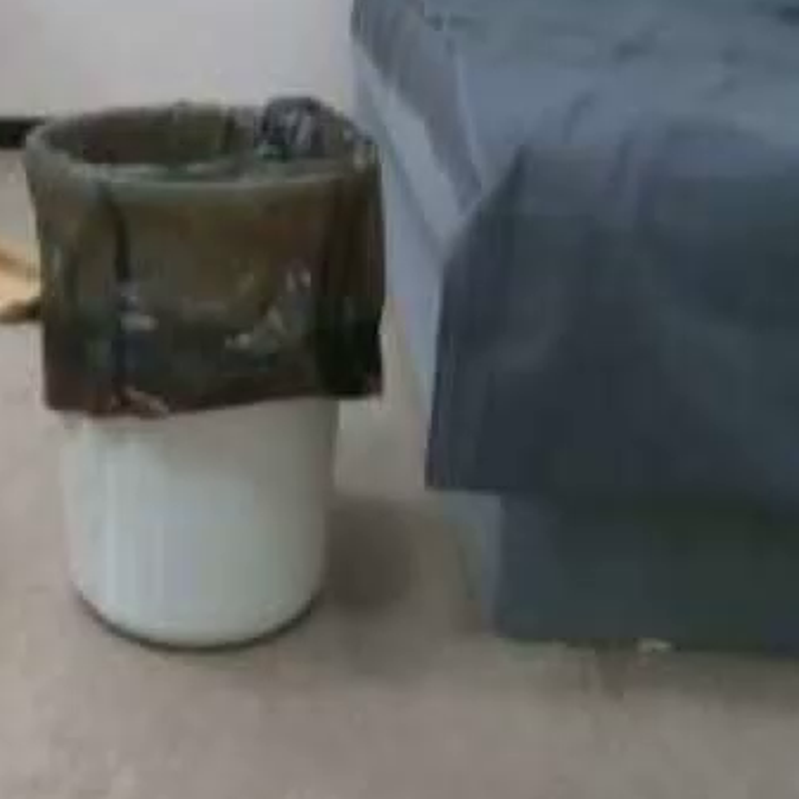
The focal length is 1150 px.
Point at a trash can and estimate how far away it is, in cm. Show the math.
Position in the image: (209, 233)
Opposite edges: (46, 387), (379, 362)
Span in pixels = √((379 − 46)² + (387 − 362)²) = 334 px
True span ≈ 22.9 cm
Depth = focal length × true span / span in pixels = 1150 × 22.9 / 334 = 78.8 cm
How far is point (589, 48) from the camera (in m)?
0.959
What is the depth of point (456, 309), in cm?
72.6
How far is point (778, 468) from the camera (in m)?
0.742
